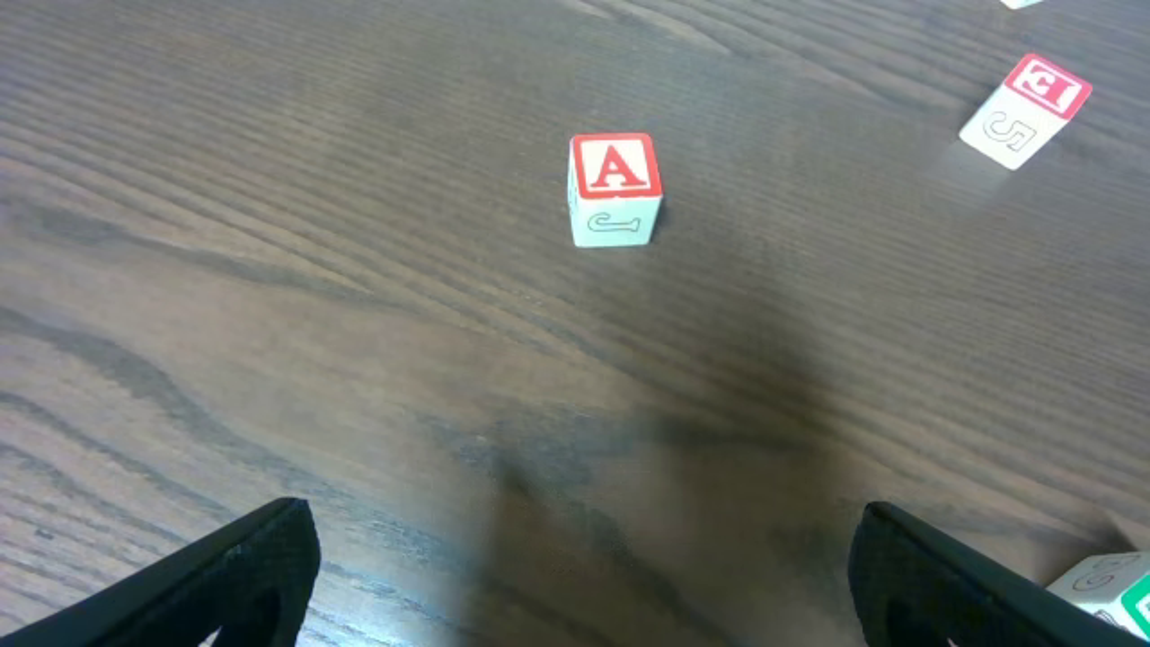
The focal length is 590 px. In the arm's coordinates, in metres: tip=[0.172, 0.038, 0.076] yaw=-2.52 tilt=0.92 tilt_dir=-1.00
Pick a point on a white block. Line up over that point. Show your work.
White block: at (613, 177)
Where the gripper would land: (556, 568)
Error right in the picture ≈ 0.016 m
Error up in the picture ≈ 0.125 m
Picture right, in the arm's axes = (cos(yaw), sin(yaw)) = (cos(-2.52), sin(-2.52)) = (-0.813, -0.582)
Picture up, in the arm's axes = (-sin(yaw), cos(yaw)) = (0.582, -0.813)
Move = error right × picture right + error up × picture up = 0.016 × (-0.813, -0.582) + 0.125 × (0.582, -0.813) = (0.060, -0.111) m
Target = tip + move = (0.172, 0.038) + (0.060, -0.111) = (0.232, -0.073) m
Distance to move = √(0.060² + (-0.111)²) = 0.126 m
Lined up before moving (within 0.02 m)? 0.126 ≥ 0.02, so no
